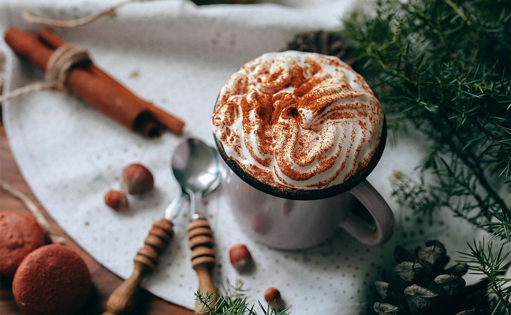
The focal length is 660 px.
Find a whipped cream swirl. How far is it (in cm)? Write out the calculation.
Position in the image: (298, 120)
Edge pixels: (215, 111), (381, 131)
Apparent span = sqrt((381 - 215)^2 + (131 - 111)^2) = 167 px
Physical span: about 7.2 cm
Distance from the camera = focal length * physical span / apparent span = 660 * 7.2 / 167 = 28.5 cm
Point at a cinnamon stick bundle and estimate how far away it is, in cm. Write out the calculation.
Position in the image: (95, 85)
Edge pixels: (7, 30), (181, 133)
Apparent span = sqrt((181 - 7)^2 + (133 - 30)^2) = 202 px
Physical span: about 11.4 cm
Distance from the camera = focal length * physical span / apparent span = 660 * 11.4 / 202 = 37.2 cm
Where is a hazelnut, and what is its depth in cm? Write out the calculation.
Position in the image: (136, 179)
Edge pixels: (121, 178), (153, 180)
Apparent span = sqrt((153 - 121)^2 + (180 - 178)^2) = 32 px
Physical span: about 1.7 cm
Distance from the camera = focal length * physical span / apparent span = 660 * 1.7 / 32 = 35.1 cm
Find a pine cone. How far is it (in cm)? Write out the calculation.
Position in the image: (321, 44)
Edge pixels: (289, 42), (353, 59)
Apparent span = sqrt((353 - 289)^2 + (59 - 42)^2) = 66 px
Physical span: about 3.6 cm
Distance from the camera = focal length * physical span / apparent span = 660 * 3.6 / 66 = 36.0 cm
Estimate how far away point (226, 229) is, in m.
0.34
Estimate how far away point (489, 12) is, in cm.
34.0
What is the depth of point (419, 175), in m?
0.35
